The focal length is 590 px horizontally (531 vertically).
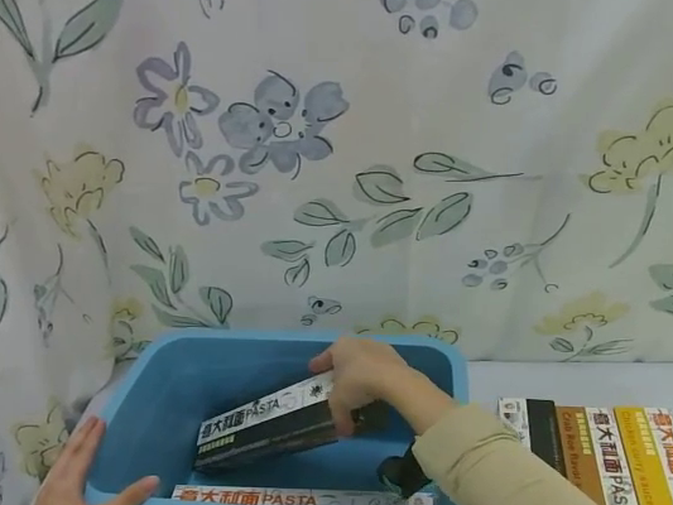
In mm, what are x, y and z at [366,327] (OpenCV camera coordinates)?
(40, 110, 765)

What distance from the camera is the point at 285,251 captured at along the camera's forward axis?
2.194 feet

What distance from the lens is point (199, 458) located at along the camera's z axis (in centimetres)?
65.2

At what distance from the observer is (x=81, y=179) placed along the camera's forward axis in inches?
23.27

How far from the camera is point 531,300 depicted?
699 millimetres

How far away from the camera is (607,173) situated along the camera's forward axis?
572 millimetres

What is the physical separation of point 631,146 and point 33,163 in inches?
23.43

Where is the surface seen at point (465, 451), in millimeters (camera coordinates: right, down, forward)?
(82, 140, 361)

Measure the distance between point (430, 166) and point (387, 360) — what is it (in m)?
0.239

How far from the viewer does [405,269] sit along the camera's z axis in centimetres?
68.3

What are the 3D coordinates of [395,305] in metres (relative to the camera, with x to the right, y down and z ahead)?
(0.074, 0.073, 0.727)

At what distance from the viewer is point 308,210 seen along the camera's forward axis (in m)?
0.624

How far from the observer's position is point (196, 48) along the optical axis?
52.1 centimetres

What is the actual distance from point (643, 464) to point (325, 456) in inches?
13.39

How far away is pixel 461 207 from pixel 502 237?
0.063 meters

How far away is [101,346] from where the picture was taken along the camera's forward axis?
0.780 meters
